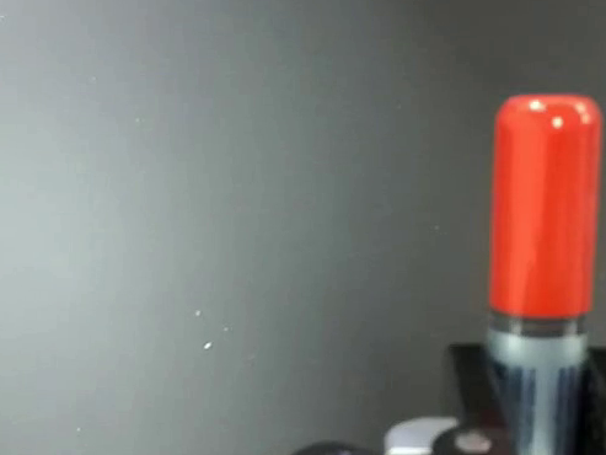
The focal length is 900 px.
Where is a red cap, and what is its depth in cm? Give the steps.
Position in the image: (548, 124)
Opposite edges: (542, 318), (549, 95)
Span in pixels = √((549 − 542)² + (318 − 95)²) = 223 px
True span ≈ 3.8 cm
Distance = focal length × true span / span in pixels = 900 × 3.8 / 223 = 15.3 cm
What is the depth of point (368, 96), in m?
0.370
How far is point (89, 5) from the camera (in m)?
0.372
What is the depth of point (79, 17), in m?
0.368
